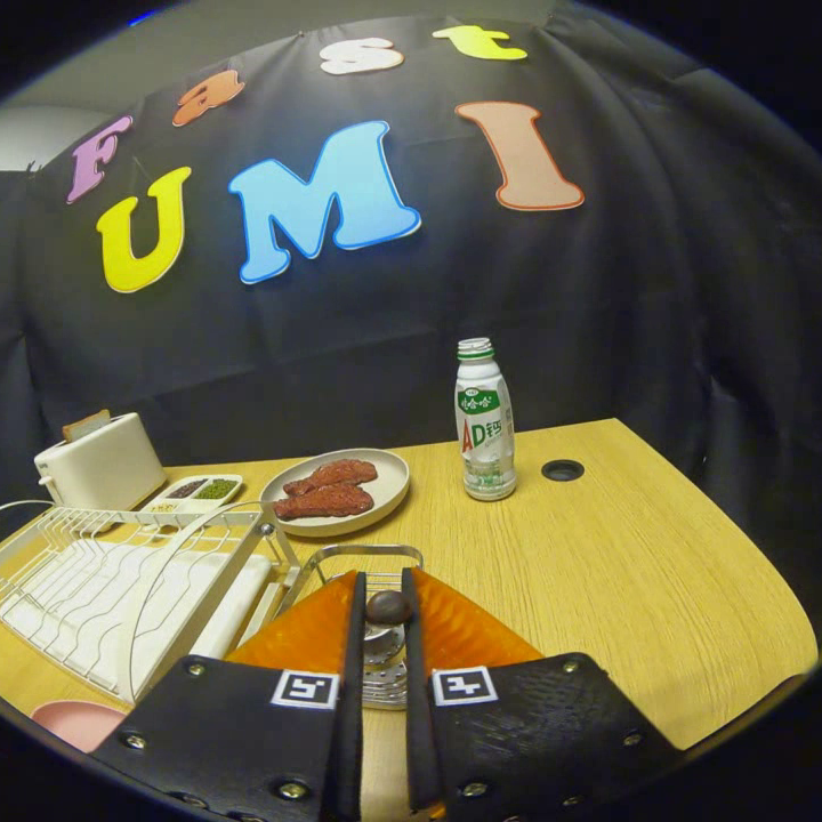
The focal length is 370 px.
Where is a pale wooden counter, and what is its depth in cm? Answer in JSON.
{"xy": [646, 594], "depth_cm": 20.4}
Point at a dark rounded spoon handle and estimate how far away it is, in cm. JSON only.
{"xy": [388, 607], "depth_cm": 10.6}
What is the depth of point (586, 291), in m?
0.502
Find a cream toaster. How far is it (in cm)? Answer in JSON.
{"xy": [102, 461], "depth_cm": 48.1}
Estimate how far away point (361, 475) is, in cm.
50.0
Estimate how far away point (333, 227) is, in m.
0.531
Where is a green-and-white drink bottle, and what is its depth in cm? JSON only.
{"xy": [485, 422], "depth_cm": 36.4}
